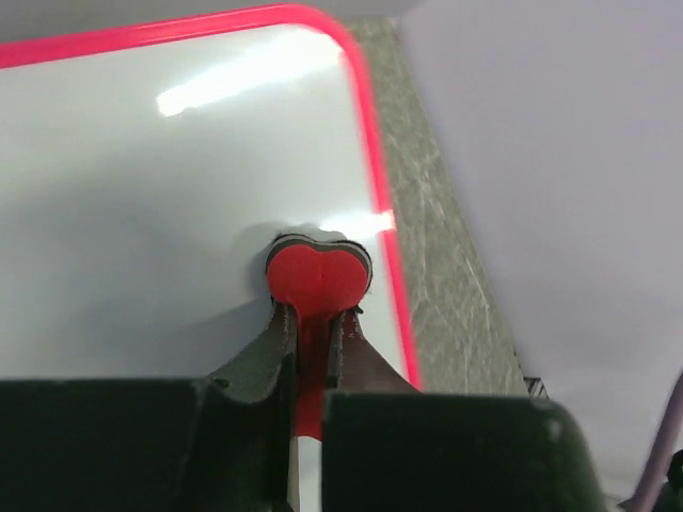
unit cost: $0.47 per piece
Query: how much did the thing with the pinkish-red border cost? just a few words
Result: can't tell from the photo
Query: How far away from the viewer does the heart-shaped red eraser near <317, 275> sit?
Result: ~12.9 centimetres.
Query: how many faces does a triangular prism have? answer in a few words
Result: five faces
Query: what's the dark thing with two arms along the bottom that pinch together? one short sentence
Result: it's a gripper.
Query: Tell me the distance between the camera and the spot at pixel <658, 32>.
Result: ~50.0 centimetres.
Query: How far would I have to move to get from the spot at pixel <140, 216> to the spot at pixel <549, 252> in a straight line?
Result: ~69.8 centimetres.
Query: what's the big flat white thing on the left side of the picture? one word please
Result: whiteboard
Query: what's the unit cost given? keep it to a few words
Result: $0.47 per piece
